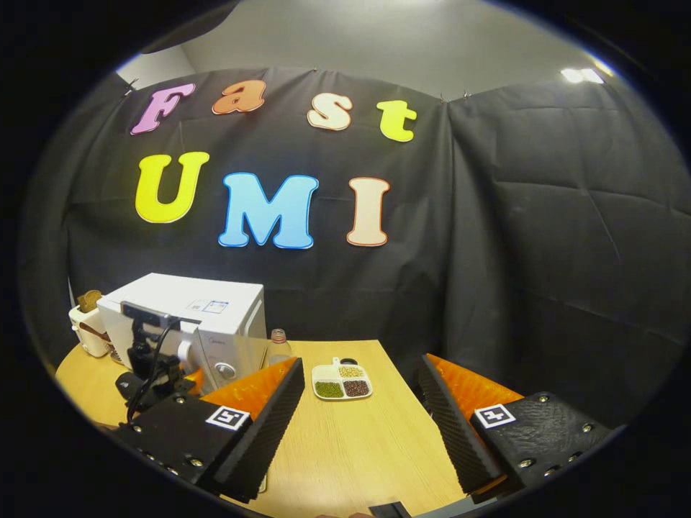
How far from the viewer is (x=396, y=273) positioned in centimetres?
85.0

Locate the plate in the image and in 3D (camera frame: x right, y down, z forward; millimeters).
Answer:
[342,381], at (-14, 366, 525)

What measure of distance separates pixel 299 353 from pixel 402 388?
0.337 meters

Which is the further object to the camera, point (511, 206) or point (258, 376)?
point (511, 206)

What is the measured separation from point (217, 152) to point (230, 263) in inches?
18.50

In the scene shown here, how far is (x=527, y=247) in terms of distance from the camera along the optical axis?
51.1cm

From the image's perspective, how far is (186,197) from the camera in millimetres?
654

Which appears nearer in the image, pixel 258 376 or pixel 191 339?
pixel 258 376

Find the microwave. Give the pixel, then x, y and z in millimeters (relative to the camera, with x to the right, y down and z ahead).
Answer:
[201, 316], at (-294, 130, 386)

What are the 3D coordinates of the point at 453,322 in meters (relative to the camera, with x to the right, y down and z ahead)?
(0.372, 0.252, 0.706)

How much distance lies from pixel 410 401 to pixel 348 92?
1271 mm

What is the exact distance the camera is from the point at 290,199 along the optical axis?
2.442 ft

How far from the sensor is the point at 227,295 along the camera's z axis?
521mm

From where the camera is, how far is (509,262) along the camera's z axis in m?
0.575

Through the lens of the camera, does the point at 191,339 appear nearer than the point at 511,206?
Yes

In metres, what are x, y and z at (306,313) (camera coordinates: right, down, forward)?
(-0.141, 0.221, 0.796)

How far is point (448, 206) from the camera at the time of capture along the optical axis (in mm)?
813

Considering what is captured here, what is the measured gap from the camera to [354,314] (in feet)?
2.735

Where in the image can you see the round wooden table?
(360, 453)

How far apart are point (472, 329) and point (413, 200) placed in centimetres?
58.8
